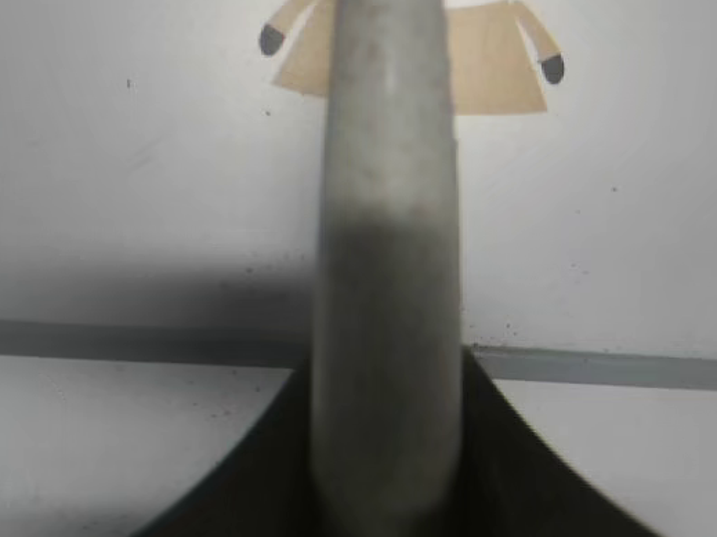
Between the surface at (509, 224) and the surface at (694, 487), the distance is 8.3 centimetres.
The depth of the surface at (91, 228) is 15.6 centimetres.
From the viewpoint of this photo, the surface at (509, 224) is 15.4 centimetres away.
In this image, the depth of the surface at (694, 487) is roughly 16.8 centimetres.
